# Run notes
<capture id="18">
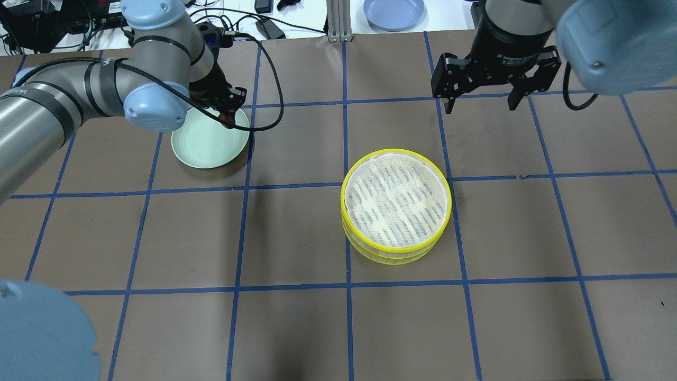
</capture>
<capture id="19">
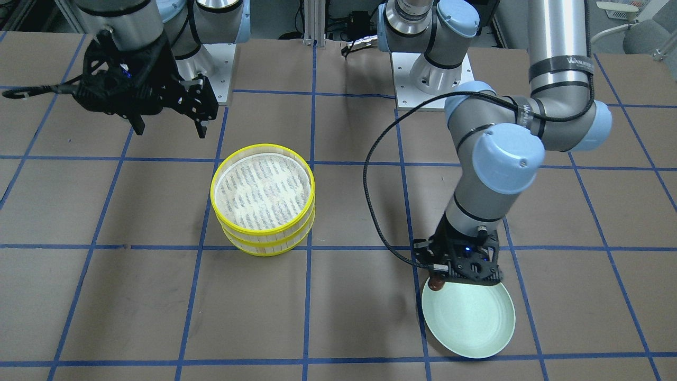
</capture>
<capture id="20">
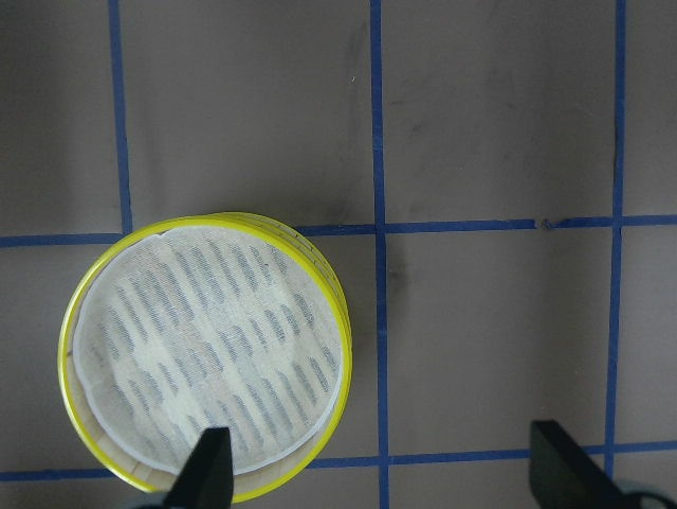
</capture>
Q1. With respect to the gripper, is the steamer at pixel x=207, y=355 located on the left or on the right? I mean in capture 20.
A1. left

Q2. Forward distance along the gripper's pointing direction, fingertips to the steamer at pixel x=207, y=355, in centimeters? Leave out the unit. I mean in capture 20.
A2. 24.7

